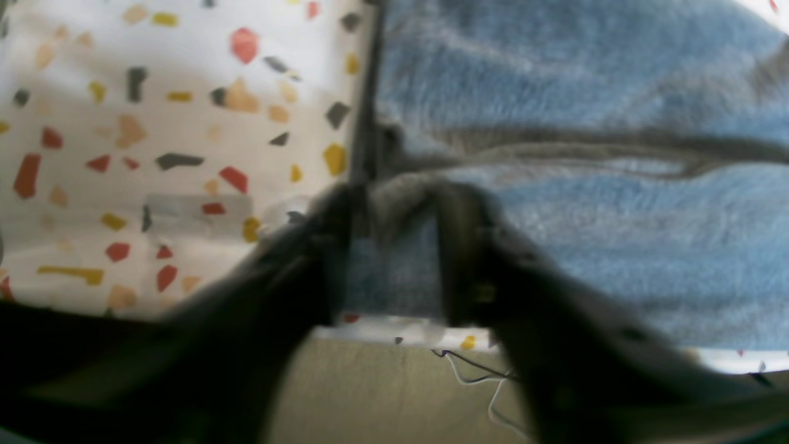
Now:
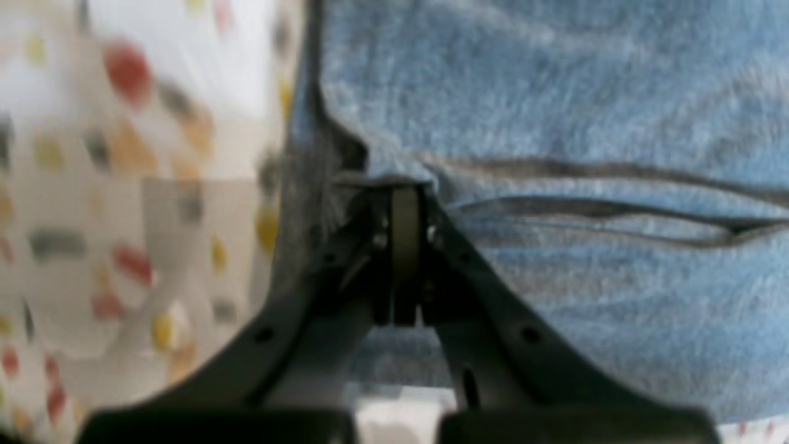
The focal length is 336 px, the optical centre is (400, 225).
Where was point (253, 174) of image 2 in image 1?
[327, 120]
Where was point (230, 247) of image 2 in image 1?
[302, 170]
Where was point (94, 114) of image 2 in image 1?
[217, 72]
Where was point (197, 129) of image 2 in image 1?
[286, 86]
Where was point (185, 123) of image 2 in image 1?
[278, 81]
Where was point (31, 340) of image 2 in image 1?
[154, 236]
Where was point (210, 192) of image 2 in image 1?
[291, 129]
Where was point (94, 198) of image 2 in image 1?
[211, 132]
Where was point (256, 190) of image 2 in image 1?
[322, 129]
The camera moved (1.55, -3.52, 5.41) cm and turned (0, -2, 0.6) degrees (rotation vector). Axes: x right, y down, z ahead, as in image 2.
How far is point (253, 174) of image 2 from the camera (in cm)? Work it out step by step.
Match in image 1: (327, 120)
Lens distortion: small
Corrected for the turn = (327, 120) rotated by (0, 2, -0.6) degrees = (338, 121)
Shift in x = 338 − 253 = 85 px
Pixels from centre = 338 − 400 = -62 px
Depth = (focal length × move right − pixels from centre × move ahead) / shift = (336 × 1.55 − (-62) × 5.41) / 85 = (520.8 − (-335.42)) / 85 = 856.22 / 85 = 10.1 cm
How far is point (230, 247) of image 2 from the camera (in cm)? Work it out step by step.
Match in image 1: (302, 170)
Lens distortion: small
Corrected for the turn = (302, 170) rotated by (0, 2, -0.6) degrees = (314, 171)
Shift in x = 314 − 230 = 84 px
Pixels from centre = 314 − 400 = -86 px
Depth = (focal length × move right − pixels from centre × move ahead) / shift = (336 × 1.55 − (-86) × 5.41) / 84 = (520.8 − (-465.26)) / 84 = 986.06 / 84 = 11.7 cm
